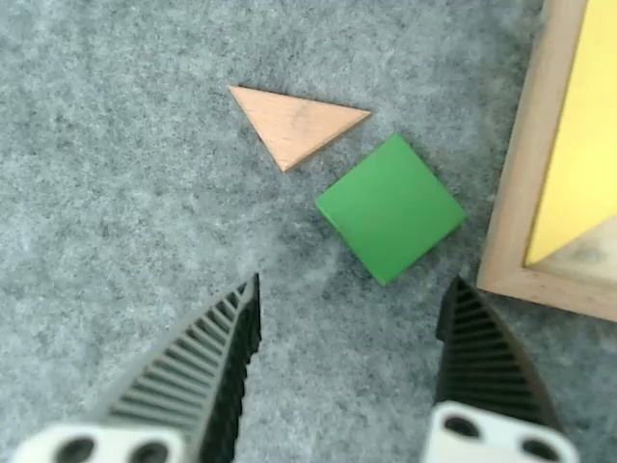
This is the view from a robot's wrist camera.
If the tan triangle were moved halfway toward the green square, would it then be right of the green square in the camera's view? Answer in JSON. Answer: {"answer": "no"}
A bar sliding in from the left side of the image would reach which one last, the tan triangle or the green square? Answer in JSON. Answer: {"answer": "the green square"}
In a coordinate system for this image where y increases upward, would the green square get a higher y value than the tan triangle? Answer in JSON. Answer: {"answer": "no"}
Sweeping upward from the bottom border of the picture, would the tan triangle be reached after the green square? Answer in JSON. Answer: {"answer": "yes"}
